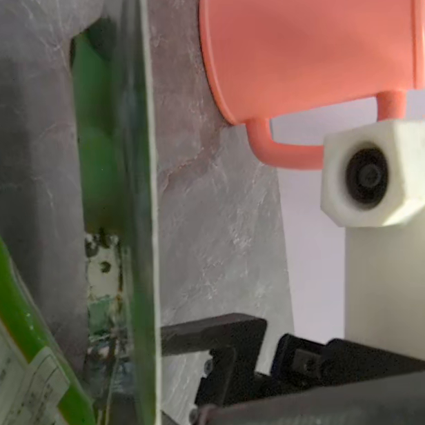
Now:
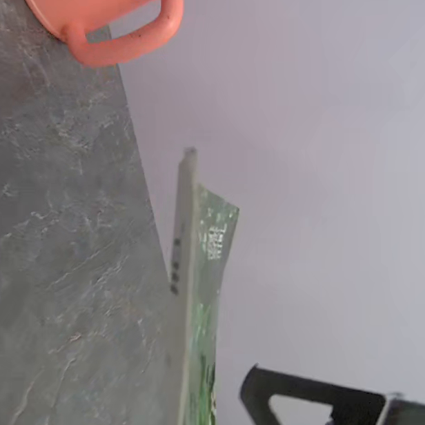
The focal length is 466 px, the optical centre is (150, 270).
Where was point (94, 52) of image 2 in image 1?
[283, 153]
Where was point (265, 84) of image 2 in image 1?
out of view
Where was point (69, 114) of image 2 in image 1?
[240, 211]
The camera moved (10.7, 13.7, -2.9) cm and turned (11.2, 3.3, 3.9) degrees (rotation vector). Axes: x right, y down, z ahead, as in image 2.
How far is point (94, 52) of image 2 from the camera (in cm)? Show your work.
Same point in image 1: (283, 153)
Lens distortion: small, but non-square pixels can throw off triangulation
Depth ≈ 34.6 cm
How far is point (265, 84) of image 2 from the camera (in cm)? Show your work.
Same point in image 1: out of view, so can't triangulate
Depth ≈ 47.5 cm
